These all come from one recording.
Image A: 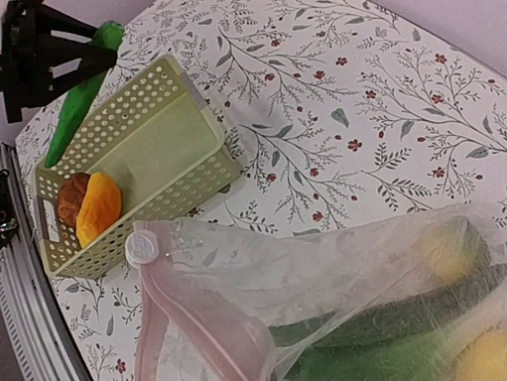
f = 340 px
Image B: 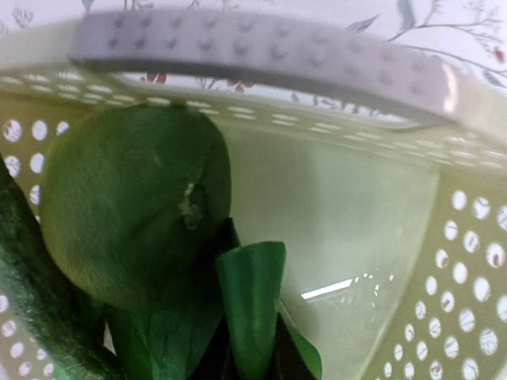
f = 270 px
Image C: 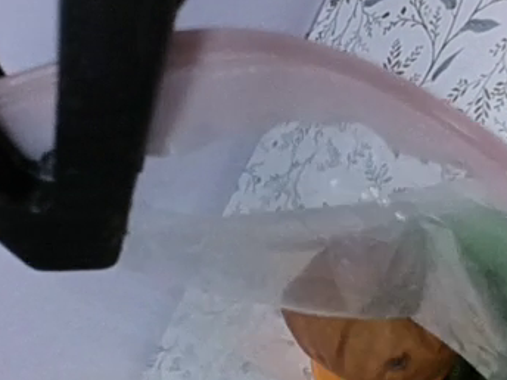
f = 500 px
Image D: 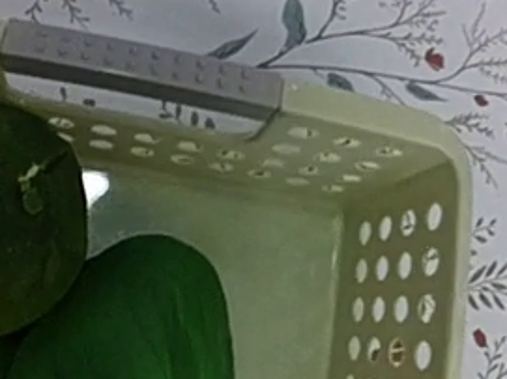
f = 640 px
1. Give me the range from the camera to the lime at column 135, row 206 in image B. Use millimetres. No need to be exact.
73 mm from the camera.
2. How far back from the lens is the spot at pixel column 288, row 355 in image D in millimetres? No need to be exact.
It's roughly 248 mm from the lens.
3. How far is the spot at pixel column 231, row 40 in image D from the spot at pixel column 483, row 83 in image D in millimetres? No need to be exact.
The distance is about 130 mm.
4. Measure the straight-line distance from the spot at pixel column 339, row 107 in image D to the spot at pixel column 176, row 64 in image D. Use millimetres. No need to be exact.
Around 48 mm.
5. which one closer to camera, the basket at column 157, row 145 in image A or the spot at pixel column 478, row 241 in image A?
The spot at pixel column 478, row 241 in image A is closer to the camera.
